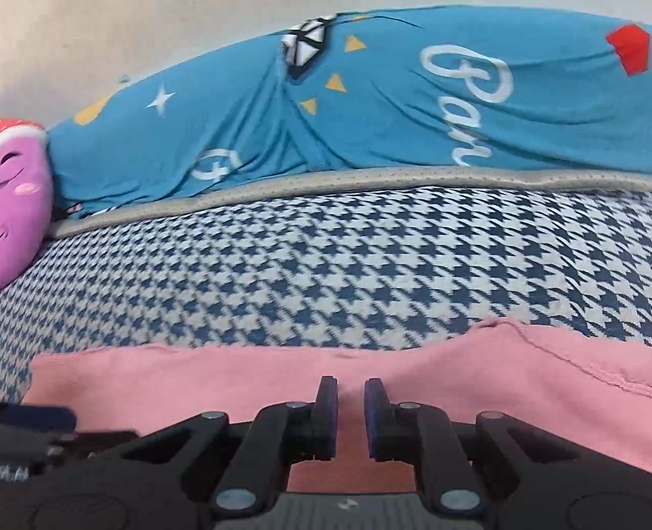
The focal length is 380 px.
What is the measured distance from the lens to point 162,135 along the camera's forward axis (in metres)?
0.430

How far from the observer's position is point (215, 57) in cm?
38.9

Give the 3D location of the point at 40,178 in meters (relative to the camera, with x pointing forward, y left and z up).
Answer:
(0.469, 0.450, 0.147)

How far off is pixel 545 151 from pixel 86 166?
60.4 cm

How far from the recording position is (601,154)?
0.274 m

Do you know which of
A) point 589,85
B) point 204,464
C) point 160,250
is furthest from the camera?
point 160,250

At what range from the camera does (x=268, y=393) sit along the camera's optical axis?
16.0 cm

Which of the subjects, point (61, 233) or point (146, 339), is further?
point (61, 233)

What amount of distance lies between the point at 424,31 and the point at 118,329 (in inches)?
14.77

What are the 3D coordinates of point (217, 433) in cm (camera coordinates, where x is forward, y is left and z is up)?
(7.5, 2.4, -3.6)

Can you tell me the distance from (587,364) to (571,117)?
24.9 cm

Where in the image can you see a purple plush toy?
(11, 218)

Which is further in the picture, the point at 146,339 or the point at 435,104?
the point at 435,104

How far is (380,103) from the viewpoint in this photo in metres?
0.335

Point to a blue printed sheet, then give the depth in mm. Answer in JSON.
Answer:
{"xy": [523, 111], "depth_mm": 291}

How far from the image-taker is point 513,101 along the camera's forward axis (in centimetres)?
29.1

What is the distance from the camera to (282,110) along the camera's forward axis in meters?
0.368

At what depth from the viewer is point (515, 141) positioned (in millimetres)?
303

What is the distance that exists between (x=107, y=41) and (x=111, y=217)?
304 millimetres
